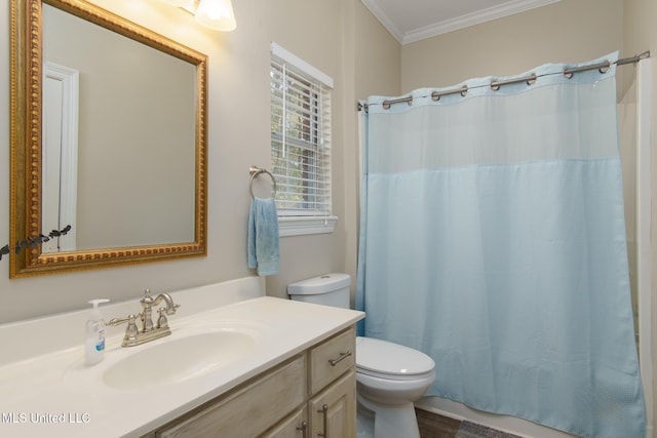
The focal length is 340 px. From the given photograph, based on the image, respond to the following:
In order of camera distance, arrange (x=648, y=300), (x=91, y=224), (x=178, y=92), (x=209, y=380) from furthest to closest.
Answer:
(x=648, y=300), (x=178, y=92), (x=91, y=224), (x=209, y=380)

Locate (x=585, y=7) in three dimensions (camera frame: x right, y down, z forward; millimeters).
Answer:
(1685, -1386, 2254)

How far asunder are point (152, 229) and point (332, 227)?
3.74 feet

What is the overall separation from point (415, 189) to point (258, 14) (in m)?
1.25

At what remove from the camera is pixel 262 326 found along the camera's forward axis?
1.13m

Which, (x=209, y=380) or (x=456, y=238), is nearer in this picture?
(x=209, y=380)

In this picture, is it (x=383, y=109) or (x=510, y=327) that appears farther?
(x=383, y=109)

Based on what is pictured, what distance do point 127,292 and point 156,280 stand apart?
101 mm

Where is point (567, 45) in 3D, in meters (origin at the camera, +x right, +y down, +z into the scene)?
(1.61, -1.17, 2.32)

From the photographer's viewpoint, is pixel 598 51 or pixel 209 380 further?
pixel 598 51

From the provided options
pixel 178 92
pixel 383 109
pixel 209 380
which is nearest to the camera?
pixel 209 380

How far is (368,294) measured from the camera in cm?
222

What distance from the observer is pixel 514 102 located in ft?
6.05

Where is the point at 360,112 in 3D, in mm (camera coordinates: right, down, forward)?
(211, -697, 2246)

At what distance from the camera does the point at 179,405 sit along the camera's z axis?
2.17 ft

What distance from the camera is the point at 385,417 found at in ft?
5.43

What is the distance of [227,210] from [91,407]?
86 centimetres

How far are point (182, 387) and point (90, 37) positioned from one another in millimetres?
1027

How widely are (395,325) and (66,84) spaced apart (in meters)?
1.96

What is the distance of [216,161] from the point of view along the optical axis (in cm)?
138

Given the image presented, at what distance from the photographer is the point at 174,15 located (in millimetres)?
1237

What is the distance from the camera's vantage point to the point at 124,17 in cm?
109

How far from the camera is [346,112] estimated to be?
225 cm
